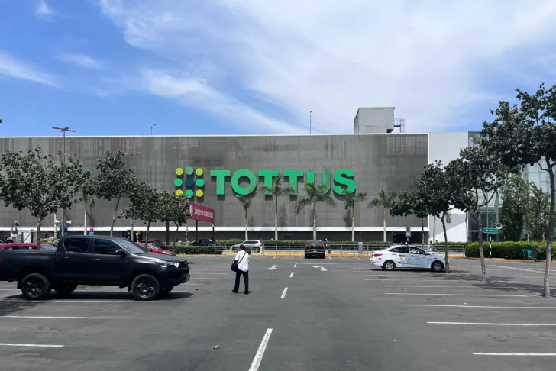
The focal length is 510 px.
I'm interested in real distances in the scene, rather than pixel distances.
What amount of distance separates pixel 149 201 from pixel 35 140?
38.6 m

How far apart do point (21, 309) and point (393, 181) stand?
59327 millimetres

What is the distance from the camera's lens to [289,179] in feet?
229

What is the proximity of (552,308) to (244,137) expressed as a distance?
5863 centimetres

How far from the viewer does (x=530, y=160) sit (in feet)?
60.0

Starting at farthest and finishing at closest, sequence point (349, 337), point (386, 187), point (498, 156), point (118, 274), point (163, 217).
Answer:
point (386, 187) → point (163, 217) → point (498, 156) → point (118, 274) → point (349, 337)

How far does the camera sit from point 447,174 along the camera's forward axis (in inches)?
1056

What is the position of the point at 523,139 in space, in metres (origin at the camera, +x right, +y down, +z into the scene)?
(8.43, -1.59, 17.67)

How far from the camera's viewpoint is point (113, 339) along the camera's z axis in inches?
391

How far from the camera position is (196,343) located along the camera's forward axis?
9.45 m

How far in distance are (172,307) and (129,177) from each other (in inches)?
1182

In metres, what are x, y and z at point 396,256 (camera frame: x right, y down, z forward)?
(6.77, 4.03, 29.33)

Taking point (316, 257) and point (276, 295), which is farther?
point (316, 257)

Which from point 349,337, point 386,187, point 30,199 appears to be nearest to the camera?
point 349,337

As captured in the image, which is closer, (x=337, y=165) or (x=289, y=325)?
(x=289, y=325)

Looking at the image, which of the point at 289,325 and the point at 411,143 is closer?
the point at 289,325

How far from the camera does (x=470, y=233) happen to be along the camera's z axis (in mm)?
69312

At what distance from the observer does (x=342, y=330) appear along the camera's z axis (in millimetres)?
10750

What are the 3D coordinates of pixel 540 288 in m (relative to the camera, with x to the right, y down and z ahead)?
(10.62, 4.16, 20.83)

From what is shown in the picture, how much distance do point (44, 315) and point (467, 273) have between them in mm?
22632

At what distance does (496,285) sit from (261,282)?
983 cm

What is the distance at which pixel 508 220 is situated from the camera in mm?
58750

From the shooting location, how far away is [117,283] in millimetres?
15484
